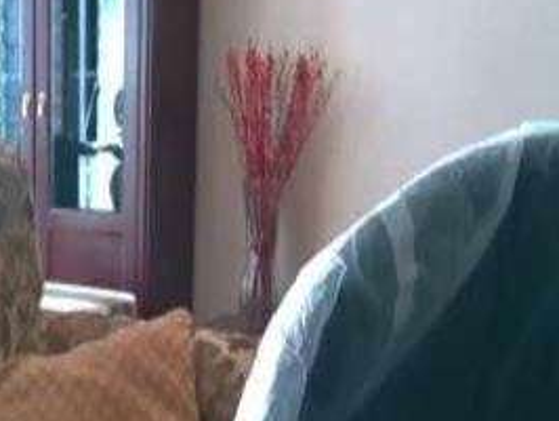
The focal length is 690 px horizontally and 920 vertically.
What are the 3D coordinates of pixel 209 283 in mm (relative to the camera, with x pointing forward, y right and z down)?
(2710, -286, 216)

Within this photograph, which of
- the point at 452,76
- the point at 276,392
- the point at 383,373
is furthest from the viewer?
the point at 452,76

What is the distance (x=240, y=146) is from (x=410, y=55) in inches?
25.00

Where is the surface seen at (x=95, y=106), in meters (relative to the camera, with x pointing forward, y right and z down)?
(2.491, -0.678, -0.286)

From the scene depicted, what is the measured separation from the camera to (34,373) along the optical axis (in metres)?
1.131

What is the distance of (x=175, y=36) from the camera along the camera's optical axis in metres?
2.538

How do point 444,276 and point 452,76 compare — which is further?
point 452,76

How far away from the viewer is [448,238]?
23.9 centimetres

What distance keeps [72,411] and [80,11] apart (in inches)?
66.63

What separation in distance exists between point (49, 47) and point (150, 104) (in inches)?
17.59

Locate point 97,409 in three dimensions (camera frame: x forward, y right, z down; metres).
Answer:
(1.077, -0.299, 0.242)

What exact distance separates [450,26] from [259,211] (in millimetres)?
799

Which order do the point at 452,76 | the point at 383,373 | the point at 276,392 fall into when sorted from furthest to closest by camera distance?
the point at 452,76
the point at 383,373
the point at 276,392

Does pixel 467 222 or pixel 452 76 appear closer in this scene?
pixel 467 222

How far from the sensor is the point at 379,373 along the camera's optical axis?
23.4cm

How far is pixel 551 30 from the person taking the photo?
7.810 feet

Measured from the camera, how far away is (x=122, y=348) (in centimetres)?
117.3

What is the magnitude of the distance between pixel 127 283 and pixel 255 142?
1.926 feet

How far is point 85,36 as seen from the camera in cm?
250.7

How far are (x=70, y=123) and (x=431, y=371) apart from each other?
2.436 meters

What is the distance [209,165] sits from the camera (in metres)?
2.720

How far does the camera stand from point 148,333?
1.195 m

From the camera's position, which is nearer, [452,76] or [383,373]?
[383,373]
